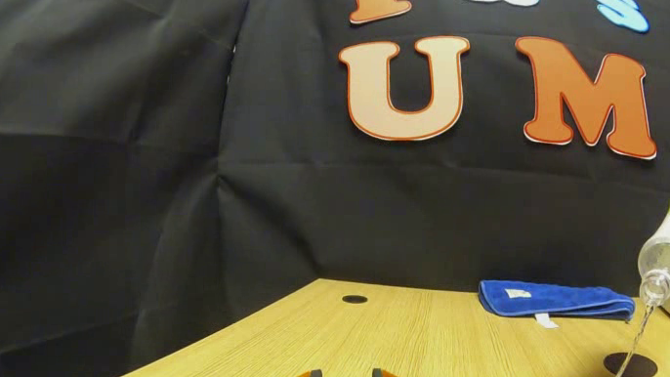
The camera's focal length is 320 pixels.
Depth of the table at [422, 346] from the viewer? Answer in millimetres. 398 mm.
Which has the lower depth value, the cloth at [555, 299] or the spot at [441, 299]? The cloth at [555, 299].
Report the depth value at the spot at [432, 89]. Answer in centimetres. 70.5 cm.
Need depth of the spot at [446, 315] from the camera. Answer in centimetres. 53.3 cm.
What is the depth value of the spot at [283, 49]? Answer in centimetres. 83.5 cm.
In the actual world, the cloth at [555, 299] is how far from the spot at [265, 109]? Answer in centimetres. 88.6 cm.
